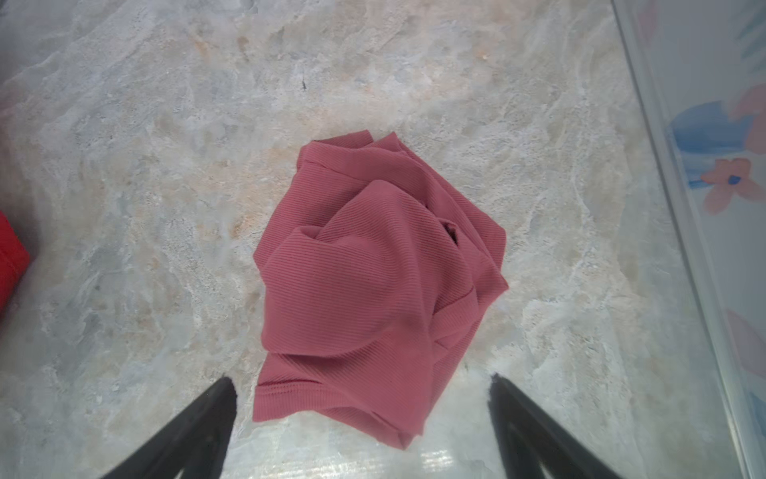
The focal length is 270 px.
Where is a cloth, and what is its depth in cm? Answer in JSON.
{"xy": [379, 255], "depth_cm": 15.8}
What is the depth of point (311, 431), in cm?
21.9
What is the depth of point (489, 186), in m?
0.24
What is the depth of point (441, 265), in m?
0.17
